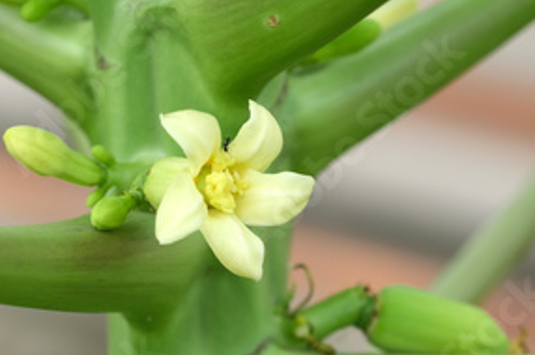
Operator: How much is the distance from point [152, 10] to the unopened bud near [51, 156] in metres?
Robot: Just about 0.059 metres.
Operator: i need the depth for the white flower petal near [272, 197]
Use metres.
Robot: Approximately 0.568 metres.
Operator: From this vantage point, how far off is the unopened bud near [51, 156] in metres?
Robot: The camera is 0.587 metres from the unopened bud near [51, 156].
Operator: Please tell me the depth of point [208, 77] as seen from the camera. Use metres.
Robot: I'd say 0.597 metres.
Operator: How long would a straight line from the papaya flower near [225, 187] to the white flower petal near [272, 197] be in metres?
Robot: approx 0.015 metres
Operator: What's the distance from my viewpoint to the papaya flower in metres?
Robot: About 0.572 metres.
Operator: Looking at this photo, what's the depth of point [152, 10] in metres?
Robot: Approximately 0.601 metres.
